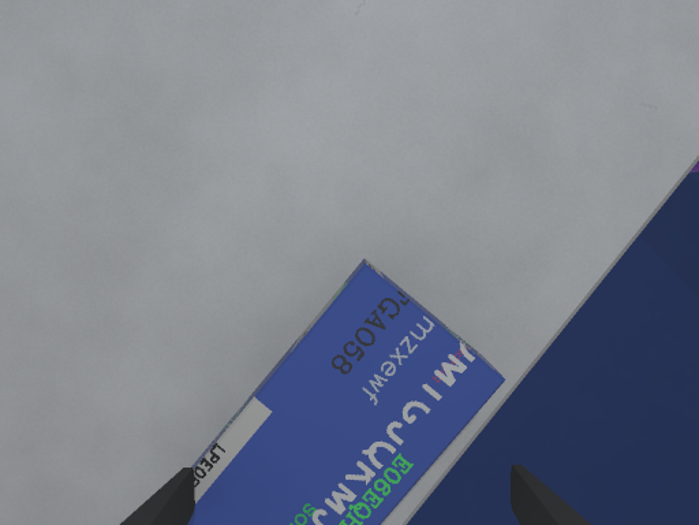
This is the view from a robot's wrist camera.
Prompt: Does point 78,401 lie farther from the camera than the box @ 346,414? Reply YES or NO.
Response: YES.

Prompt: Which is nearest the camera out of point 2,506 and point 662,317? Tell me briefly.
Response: Should be point 2,506.

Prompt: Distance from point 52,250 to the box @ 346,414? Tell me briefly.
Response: Roughly 113 millimeters.

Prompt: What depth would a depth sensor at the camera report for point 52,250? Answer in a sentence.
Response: Point 52,250 sits about 173 millimeters away.

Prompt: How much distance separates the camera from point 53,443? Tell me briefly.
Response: Close to 177 millimeters.

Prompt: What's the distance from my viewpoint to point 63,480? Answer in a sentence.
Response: That's 178 millimeters.

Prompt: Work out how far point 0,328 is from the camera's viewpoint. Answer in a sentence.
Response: The depth is 175 millimeters.

